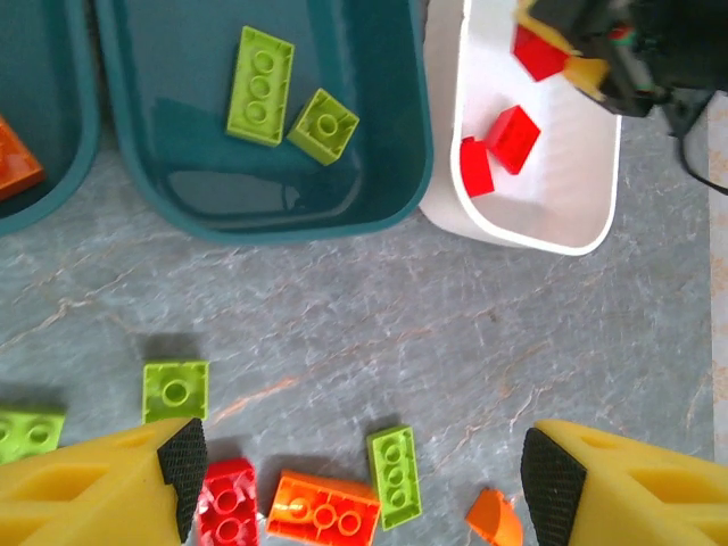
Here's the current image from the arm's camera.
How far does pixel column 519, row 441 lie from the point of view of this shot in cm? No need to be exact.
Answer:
38
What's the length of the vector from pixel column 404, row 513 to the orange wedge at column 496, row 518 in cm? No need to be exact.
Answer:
8
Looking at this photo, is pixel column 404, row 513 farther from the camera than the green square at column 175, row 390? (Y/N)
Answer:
Y.
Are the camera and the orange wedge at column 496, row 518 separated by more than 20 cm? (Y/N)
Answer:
Y.
